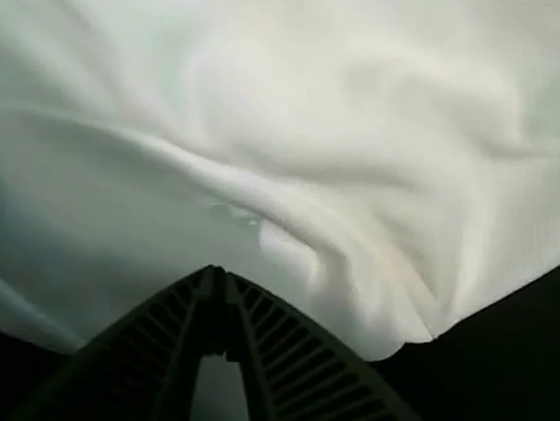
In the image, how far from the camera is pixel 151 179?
0.146 meters

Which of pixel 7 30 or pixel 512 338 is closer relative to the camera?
pixel 7 30

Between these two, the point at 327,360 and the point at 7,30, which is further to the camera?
the point at 7,30

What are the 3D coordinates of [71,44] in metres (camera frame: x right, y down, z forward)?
(-0.052, -0.041, 0.135)

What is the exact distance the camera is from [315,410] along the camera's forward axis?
89 mm

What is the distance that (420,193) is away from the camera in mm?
159

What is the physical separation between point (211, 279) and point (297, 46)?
2.60 inches

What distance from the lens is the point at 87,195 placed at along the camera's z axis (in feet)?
0.480

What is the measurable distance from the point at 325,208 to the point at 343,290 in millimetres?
24

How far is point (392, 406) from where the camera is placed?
9.1 centimetres

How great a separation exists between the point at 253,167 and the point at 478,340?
0.310 ft

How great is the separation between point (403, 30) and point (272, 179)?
0.172 ft

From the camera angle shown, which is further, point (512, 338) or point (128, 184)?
point (512, 338)

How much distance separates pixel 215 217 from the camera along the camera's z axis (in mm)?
150

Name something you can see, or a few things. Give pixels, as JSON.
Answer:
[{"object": "white shirt", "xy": [261, 95]}]

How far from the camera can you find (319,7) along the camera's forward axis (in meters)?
0.146

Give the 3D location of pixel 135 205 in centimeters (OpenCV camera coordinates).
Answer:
(-3.9, -0.1, 14.8)

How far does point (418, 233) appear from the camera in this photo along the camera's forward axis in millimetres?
162
